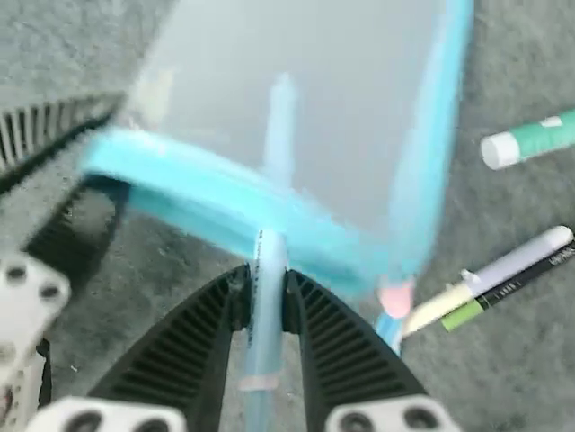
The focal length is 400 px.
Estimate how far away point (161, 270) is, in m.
0.253
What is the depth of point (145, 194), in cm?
16.5
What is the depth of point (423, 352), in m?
0.265
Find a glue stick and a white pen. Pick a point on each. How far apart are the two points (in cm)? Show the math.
Glue stick: at (526, 141), depth ≈ 23.2 cm
White pen: at (555, 238), depth ≈ 24.9 cm
Offset in the image plane ≈ 6.2 cm
Depth offset = 24.9 - 23.2 = 1.7 cm
Total distance = sqrt(offset in the image plane^2 + depth offset^2) = sqrt(6.2^2 + 1.7^2) = 6.4 cm
